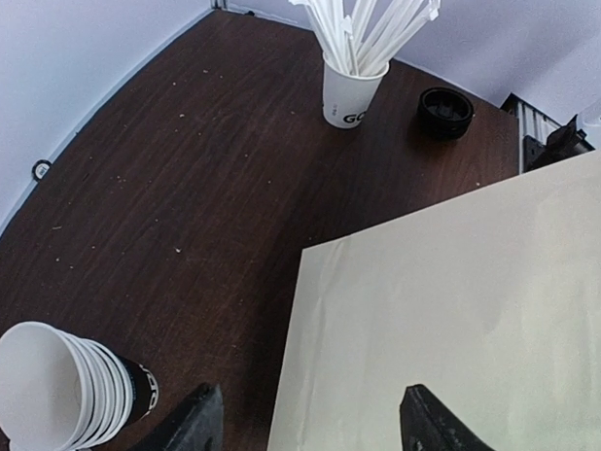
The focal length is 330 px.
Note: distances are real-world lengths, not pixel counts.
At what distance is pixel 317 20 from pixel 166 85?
1.006ft

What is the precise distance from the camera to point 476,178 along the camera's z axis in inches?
18.00

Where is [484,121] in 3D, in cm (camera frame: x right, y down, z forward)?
(34.1, -19.7, 52.2)

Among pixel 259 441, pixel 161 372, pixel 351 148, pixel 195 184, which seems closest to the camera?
pixel 259 441

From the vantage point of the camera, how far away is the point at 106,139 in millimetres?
444

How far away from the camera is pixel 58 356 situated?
0.513 ft

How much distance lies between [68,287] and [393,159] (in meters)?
0.48

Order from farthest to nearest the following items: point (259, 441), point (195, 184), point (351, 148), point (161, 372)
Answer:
point (351, 148)
point (195, 184)
point (161, 372)
point (259, 441)

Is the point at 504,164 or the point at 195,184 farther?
the point at 504,164

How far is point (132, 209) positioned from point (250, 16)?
50.3 cm

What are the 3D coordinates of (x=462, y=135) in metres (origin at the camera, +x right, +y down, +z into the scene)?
(0.261, -0.147, 0.473)

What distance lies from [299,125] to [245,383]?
356mm

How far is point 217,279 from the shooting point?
1.189 feet

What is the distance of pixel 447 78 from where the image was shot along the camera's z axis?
24.10 inches

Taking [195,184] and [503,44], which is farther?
[503,44]

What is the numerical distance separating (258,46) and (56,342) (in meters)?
0.58

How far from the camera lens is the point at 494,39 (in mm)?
486

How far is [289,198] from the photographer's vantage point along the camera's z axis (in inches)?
16.33

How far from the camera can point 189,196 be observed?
0.41 m

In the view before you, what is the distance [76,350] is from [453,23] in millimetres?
725

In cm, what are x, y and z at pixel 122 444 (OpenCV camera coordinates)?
(-19.9, 23.9, 26.8)

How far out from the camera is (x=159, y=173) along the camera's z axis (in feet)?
1.38

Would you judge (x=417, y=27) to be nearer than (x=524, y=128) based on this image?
Yes
